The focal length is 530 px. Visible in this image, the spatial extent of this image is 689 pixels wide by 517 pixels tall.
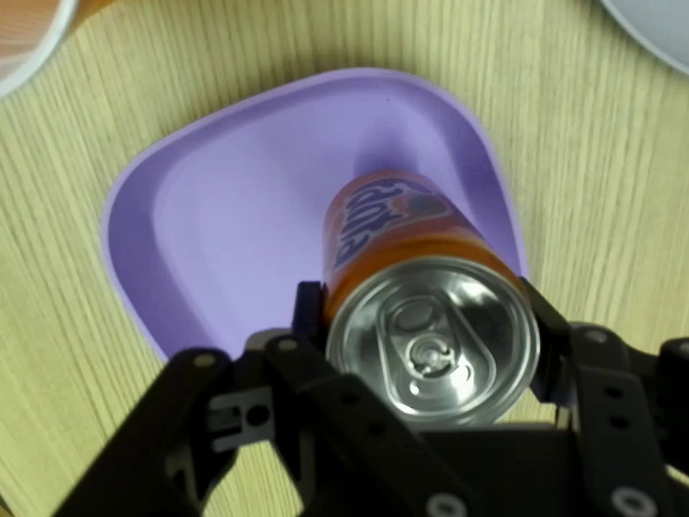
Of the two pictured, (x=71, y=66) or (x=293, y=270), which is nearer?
(x=71, y=66)

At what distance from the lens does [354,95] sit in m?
0.229

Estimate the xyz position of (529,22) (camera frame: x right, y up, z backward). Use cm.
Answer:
(7.5, 9.7, -22.1)

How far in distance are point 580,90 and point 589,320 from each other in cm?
12.6

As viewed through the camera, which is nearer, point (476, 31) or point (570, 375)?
point (570, 375)

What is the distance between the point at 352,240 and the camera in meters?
0.157

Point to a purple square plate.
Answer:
(232, 194)

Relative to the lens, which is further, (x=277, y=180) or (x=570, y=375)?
(x=277, y=180)

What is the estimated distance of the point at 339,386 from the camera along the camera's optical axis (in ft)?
0.330

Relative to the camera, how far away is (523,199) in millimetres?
260

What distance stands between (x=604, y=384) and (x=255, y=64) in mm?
187

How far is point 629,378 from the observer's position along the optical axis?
0.106 meters

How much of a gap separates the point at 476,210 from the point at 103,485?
206 mm

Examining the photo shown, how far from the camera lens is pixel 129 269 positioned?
0.255 metres

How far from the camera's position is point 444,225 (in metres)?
0.151

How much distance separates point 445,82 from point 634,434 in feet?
0.582

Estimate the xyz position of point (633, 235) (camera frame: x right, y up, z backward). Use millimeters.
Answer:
(142, 11, -269)

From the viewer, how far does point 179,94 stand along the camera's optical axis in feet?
0.763
